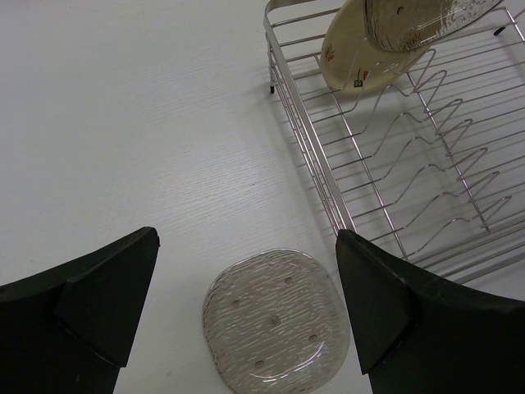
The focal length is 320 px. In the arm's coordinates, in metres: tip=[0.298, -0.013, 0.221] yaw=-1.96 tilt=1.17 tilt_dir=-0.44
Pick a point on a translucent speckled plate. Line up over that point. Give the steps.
Translucent speckled plate: pixel (418, 18)
Where the gripper would land: (230, 268)
Error right in the picture ≈ 0.194 m
Error up in the picture ≈ 0.262 m
Picture right, in the arm's axes = (cos(yaw), sin(yaw)) = (cos(-1.96), sin(-1.96)) = (-0.379, -0.925)
Picture up, in the arm's axes = (-sin(yaw), cos(yaw)) = (0.925, -0.379)
Move = error right * picture right + error up * picture up = 0.194 * (-0.379, -0.925) + 0.262 * (0.925, -0.379) = (0.169, -0.279) m
New position = tip + move = (0.298, -0.013) + (0.169, -0.279) = (0.467, -0.292) m
Length of the move = sqrt(0.169^2 + (-0.279)^2) = 0.326 m
Already lined up (within 0.02 m)? 0.326 >= 0.02, so no
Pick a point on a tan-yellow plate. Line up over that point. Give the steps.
Tan-yellow plate: pixel (349, 61)
Where the gripper would land: (230, 268)
Error right in the picture ≈ 0.129 m
Error up in the picture ≈ 0.231 m
Picture right, in the arm's axes = (cos(yaw), sin(yaw)) = (cos(-1.96), sin(-1.96)) = (-0.379, -0.925)
Picture up, in the arm's axes = (-sin(yaw), cos(yaw)) = (0.925, -0.379)
Move = error right * picture right + error up * picture up = 0.129 * (-0.379, -0.925) + 0.231 * (0.925, -0.379) = (0.165, -0.207) m
New position = tip + move = (0.298, -0.013) + (0.165, -0.207) = (0.463, -0.220) m
Length of the move = sqrt(0.165^2 + (-0.207)^2) = 0.265 m
Already lined up (within 0.02 m)? 0.265 >= 0.02, so no
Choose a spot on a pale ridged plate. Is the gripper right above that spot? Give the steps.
Pale ridged plate: pixel (276, 326)
Where the gripper would land: (230, 268)
Error right in the picture ≈ 0.050 m
Error up in the picture ≈ -0.059 m
Picture right, in the arm's axes = (cos(yaw), sin(yaw)) = (cos(-1.96), sin(-1.96)) = (-0.379, -0.925)
Picture up, in the arm's axes = (-sin(yaw), cos(yaw)) = (0.925, -0.379)
Move = error right * picture right + error up * picture up = 0.050 * (-0.379, -0.925) + (-0.059) * (0.925, -0.379) = (-0.074, -0.024) m
New position = tip + move = (0.298, -0.013) + (-0.074, -0.024) = (0.224, -0.037) m
Length of the move = sqrt((-0.074)^2 + (-0.024)^2) = 0.078 m
Lined up (within 0.02 m)? 0.078 >= 0.02, so no
